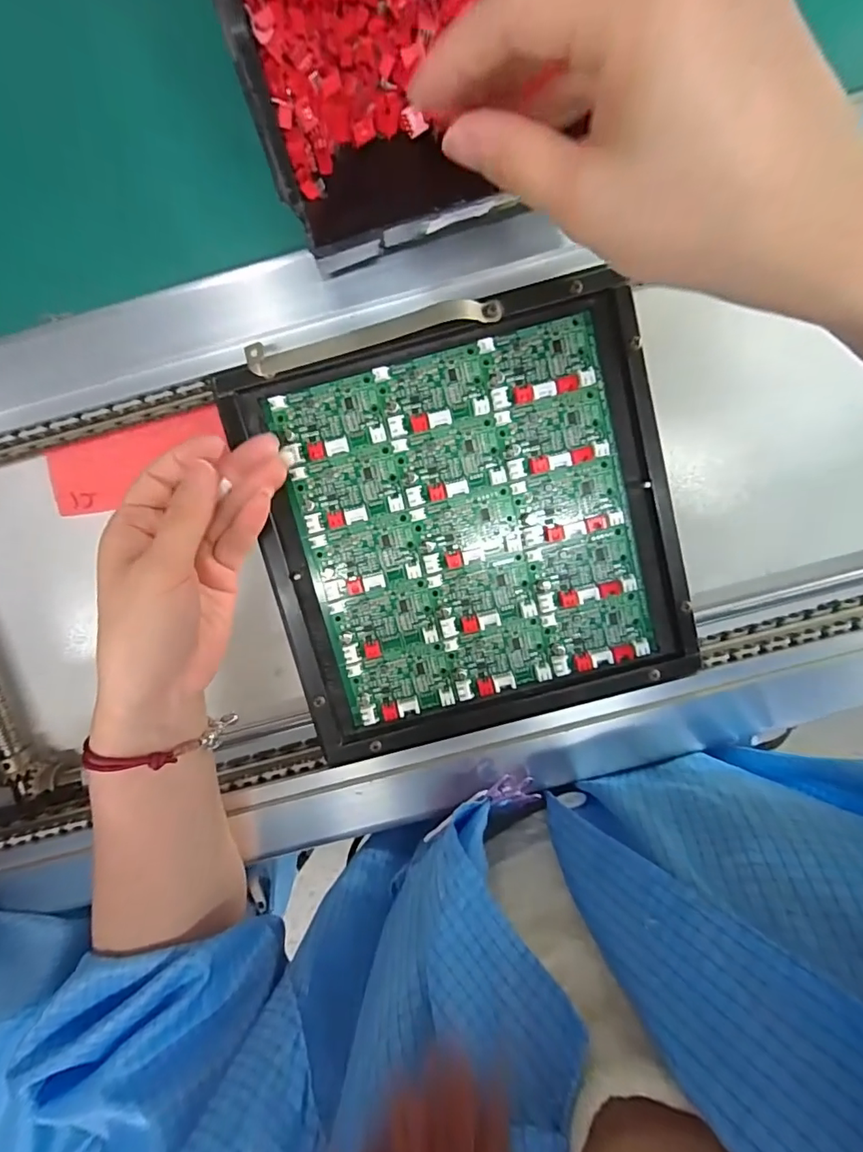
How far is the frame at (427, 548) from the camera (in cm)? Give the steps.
Opposite edges: (265, 567), (668, 476)
Real span: about 23.1 cm
Span in the image = sqrt((668 - 265)^2 + (567 - 476)^2) = 413 px
Focal length: about 500 px
Distance = focal length * real span / span in the image = 500 * 23.1 / 413 = 28.0 cm
